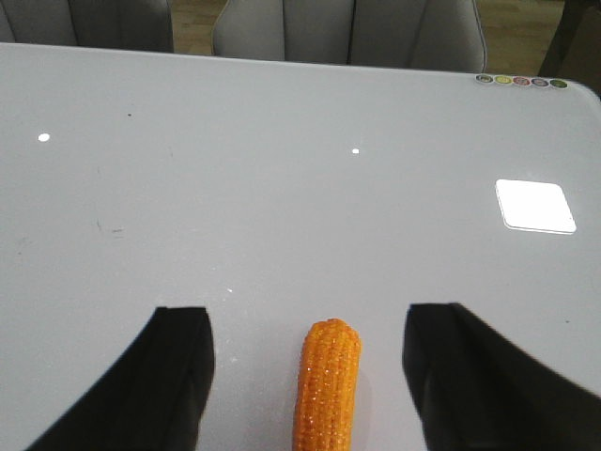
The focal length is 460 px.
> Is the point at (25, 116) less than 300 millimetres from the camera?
no
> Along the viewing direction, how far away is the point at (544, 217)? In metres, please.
Maybe 0.516 metres.
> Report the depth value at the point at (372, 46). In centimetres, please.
It's roughly 86.9 centimetres from the lens.
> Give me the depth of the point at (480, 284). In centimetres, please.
The depth is 45.0 centimetres.
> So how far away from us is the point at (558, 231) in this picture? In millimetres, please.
It's about 501 millimetres away.
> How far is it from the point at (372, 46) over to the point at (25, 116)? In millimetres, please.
They're about 589 millimetres apart.
